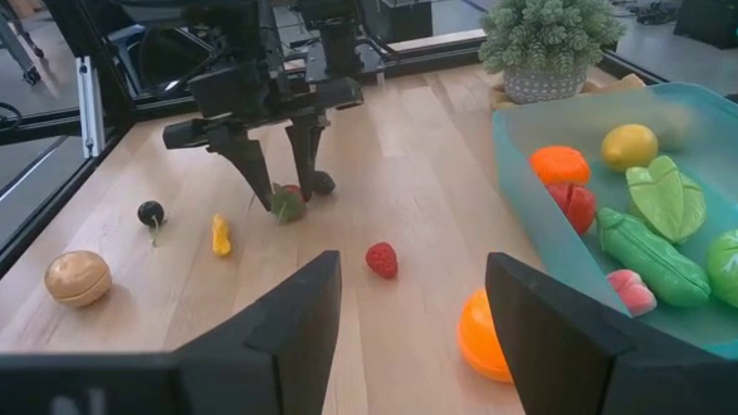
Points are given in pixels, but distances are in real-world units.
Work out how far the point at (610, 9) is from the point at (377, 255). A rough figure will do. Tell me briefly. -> Best guess: 365 millimeters.
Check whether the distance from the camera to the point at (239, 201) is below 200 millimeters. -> nope
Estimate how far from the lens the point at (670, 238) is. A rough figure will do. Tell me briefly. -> Around 275 millimeters.
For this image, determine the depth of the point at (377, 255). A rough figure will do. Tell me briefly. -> It's about 314 millimeters away.
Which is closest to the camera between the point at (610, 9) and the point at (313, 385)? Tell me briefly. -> That would be the point at (313, 385).
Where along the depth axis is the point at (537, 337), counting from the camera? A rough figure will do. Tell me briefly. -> Looks like 79 millimeters.
